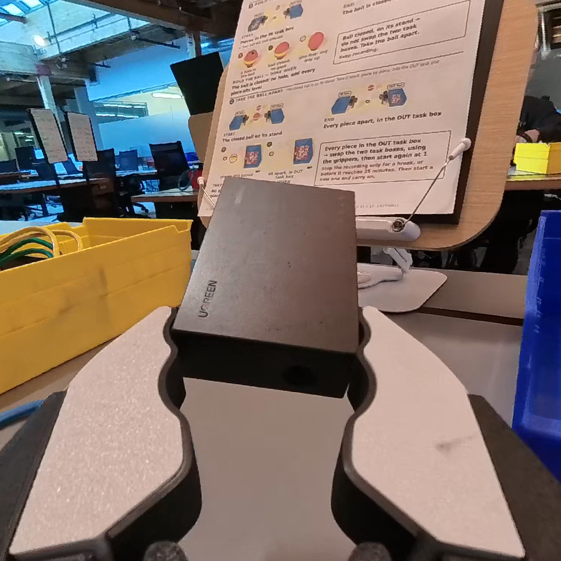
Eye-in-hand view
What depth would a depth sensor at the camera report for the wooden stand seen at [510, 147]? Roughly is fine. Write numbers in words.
fifteen inches
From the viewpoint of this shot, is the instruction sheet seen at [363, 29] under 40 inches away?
yep
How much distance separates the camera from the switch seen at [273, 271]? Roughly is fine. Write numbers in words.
five inches
